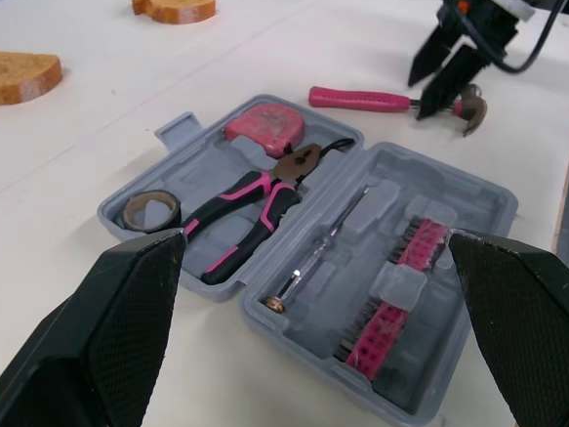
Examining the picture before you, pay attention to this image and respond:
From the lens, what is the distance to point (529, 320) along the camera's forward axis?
69 millimetres

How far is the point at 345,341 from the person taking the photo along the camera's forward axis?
0.717 feet

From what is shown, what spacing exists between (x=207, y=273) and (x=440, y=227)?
16.5 centimetres

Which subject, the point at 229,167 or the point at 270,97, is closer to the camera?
the point at 229,167

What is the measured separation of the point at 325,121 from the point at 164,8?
1.089ft

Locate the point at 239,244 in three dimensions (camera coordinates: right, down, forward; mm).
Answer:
(-30, 21, 262)

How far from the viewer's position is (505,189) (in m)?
0.29

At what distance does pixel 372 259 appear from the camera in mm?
261

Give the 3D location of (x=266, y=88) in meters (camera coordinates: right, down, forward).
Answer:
(-0.018, -0.139, 0.424)

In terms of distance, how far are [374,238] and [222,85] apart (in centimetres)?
26.1

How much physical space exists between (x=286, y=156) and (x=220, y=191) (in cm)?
6.5

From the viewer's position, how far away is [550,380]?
0.06 metres

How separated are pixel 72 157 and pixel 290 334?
257mm

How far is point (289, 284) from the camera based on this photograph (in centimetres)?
24.4

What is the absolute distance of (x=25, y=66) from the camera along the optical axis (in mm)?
415

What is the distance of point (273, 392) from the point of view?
0.21m

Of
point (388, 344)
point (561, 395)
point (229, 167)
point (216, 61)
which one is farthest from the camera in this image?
point (216, 61)

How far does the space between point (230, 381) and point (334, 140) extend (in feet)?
0.74

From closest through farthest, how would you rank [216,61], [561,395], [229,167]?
[561,395] → [229,167] → [216,61]

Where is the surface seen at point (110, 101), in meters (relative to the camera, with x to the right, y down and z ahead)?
(-0.185, -0.120, 0.406)

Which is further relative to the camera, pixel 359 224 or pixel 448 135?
pixel 448 135

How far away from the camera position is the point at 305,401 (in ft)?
0.67

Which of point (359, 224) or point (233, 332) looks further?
point (359, 224)
